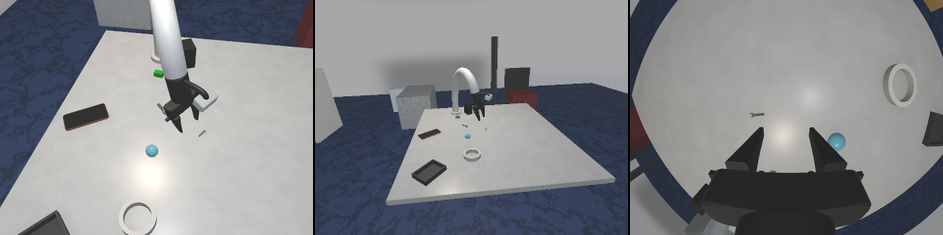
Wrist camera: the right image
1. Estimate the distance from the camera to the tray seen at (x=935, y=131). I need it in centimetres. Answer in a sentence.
Looking through the camera, the tray seen at (x=935, y=131) is about 24.0 cm away.
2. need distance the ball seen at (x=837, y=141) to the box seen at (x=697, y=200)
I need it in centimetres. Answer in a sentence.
Measured point to point, the ball seen at (x=837, y=141) and the box seen at (x=697, y=200) are 43.9 cm apart.
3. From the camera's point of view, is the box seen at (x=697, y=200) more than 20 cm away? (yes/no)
Yes.
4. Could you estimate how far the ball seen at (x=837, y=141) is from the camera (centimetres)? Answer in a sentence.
The camera sees the ball seen at (x=837, y=141) at a depth of 24.9 cm.
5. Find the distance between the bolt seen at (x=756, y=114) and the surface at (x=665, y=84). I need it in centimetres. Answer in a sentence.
In the real scene, the bolt seen at (x=756, y=114) and the surface at (x=665, y=84) are separated by 34.8 cm, point to point.
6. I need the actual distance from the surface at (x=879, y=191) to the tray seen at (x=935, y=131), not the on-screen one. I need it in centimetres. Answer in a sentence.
The surface at (x=879, y=191) and the tray seen at (x=935, y=131) are 27.6 cm apart.
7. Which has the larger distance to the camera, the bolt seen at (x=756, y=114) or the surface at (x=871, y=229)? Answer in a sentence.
Measured from the camera, the farther of the bolt seen at (x=756, y=114) and the surface at (x=871, y=229) is the surface at (x=871, y=229).
